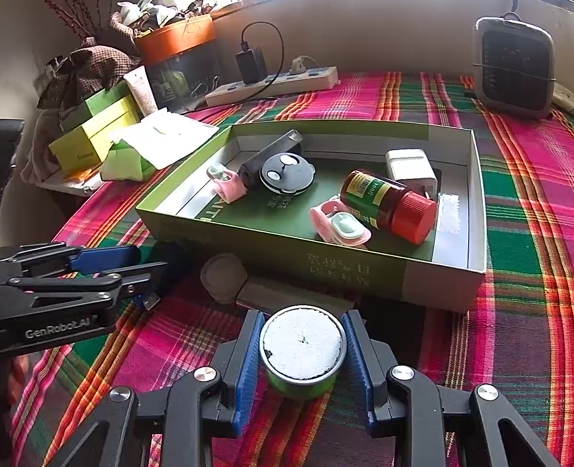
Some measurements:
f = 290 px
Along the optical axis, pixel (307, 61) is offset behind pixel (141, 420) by 0.437m.
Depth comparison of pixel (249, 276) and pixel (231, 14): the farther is pixel (231, 14).
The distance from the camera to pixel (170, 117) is 0.396m.
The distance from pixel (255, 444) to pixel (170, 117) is 0.434m.
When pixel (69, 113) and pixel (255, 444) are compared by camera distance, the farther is pixel (69, 113).
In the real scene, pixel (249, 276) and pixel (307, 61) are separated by 0.494m, point to point.
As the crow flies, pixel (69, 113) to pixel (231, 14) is 0.466m.
